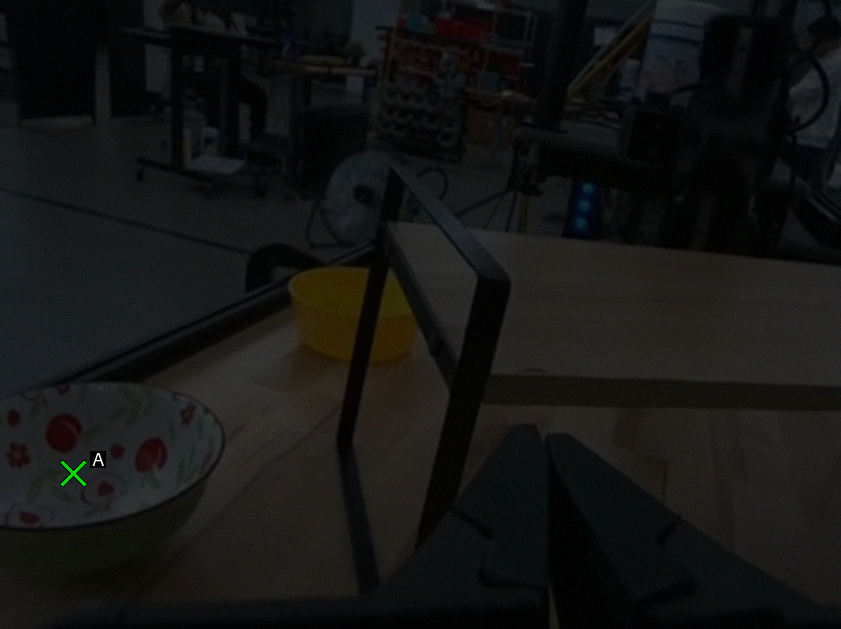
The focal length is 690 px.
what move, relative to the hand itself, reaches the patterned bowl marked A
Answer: 8.3 in left, 4.5 in down and 7.4 in forward
